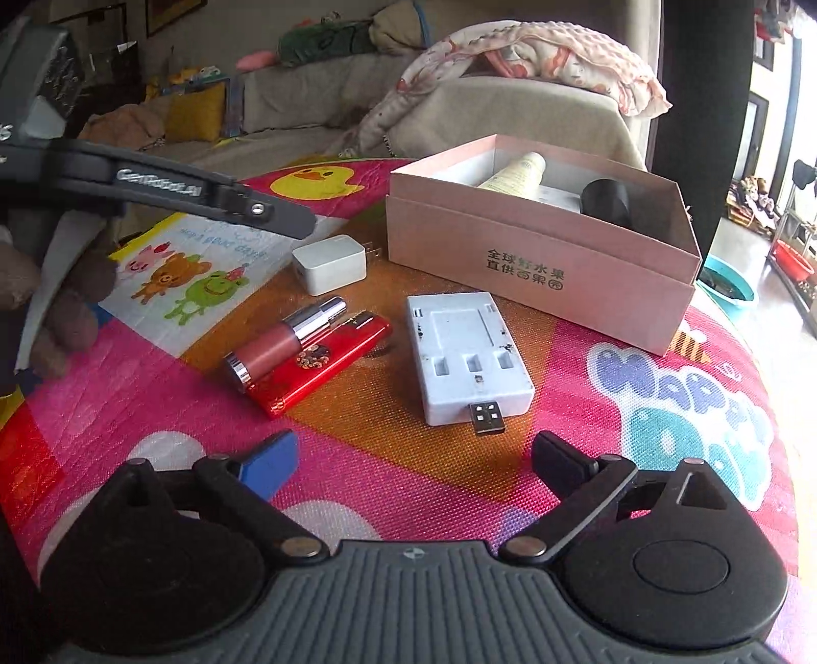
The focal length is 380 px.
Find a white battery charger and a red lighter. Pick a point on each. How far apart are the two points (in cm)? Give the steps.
White battery charger: pixel (466, 353), depth ≈ 17.5 cm
Red lighter: pixel (333, 351), depth ≈ 18.9 cm
Offset across the image ≈ 6.5 cm
Depth offset = 18.9 − 17.5 = 1.4 cm
Straight-line distance = √(offset across the image² + depth offset²) = √(6.5² + 1.4²) = 6.6 cm
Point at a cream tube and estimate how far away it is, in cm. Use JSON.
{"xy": [520, 178], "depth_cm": 29.8}
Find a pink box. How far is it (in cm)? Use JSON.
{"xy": [605, 277], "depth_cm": 19.1}
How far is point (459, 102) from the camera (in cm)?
43.4
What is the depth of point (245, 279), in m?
0.260
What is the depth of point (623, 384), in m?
0.183
